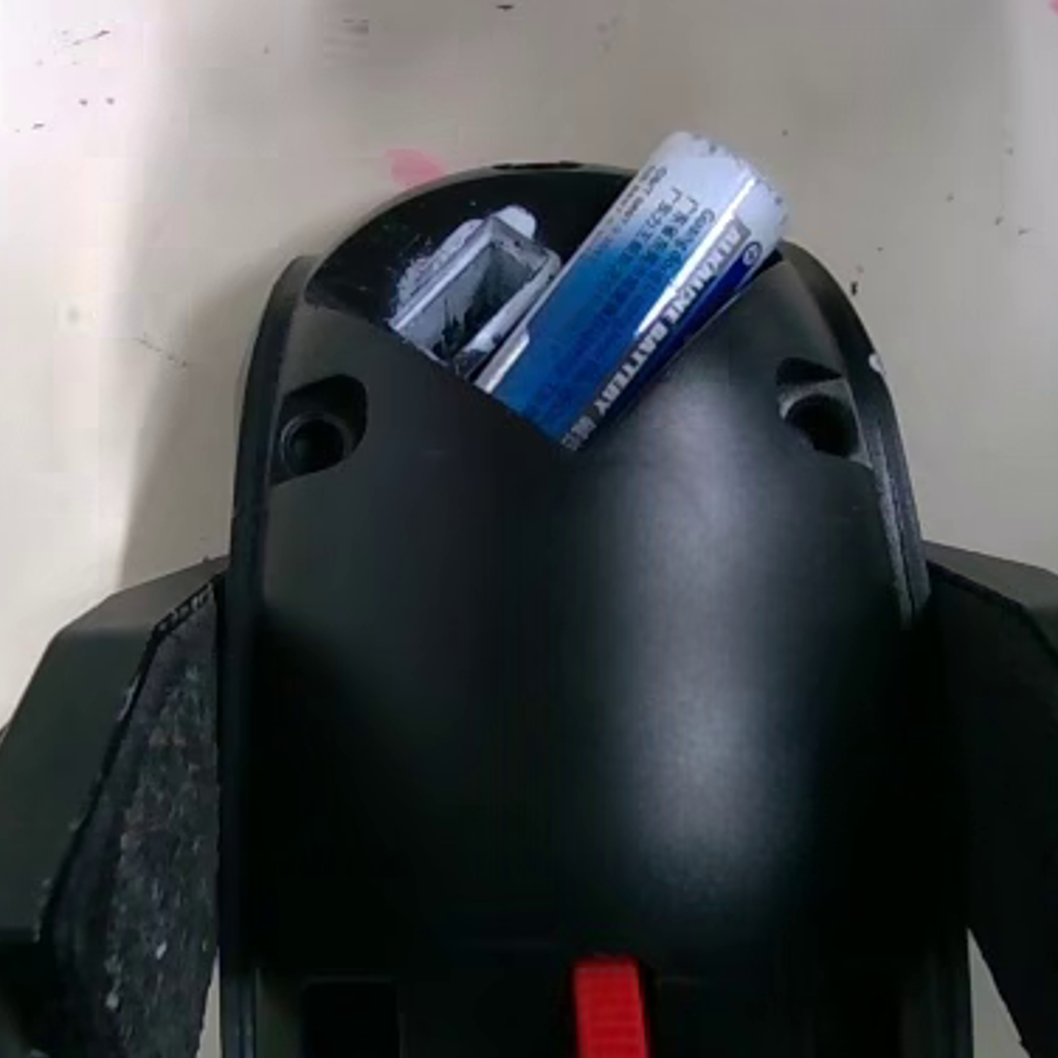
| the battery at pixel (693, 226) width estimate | 12 mm |
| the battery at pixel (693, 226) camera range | 93 mm |
